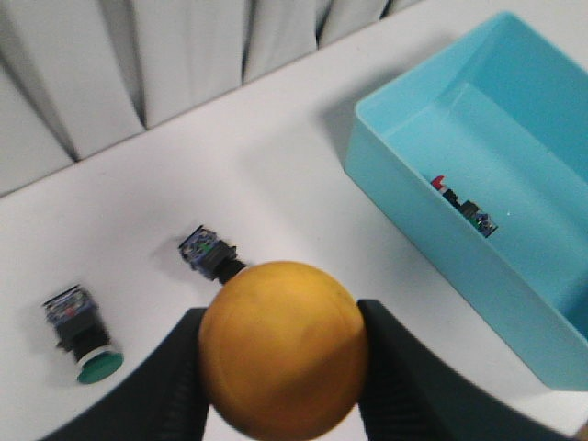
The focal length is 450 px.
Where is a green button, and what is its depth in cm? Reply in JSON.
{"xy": [105, 363], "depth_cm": 36.4}
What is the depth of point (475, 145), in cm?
52.3
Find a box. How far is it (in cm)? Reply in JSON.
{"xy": [489, 115], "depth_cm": 54.4}
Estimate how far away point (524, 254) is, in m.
0.477
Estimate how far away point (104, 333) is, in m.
0.382
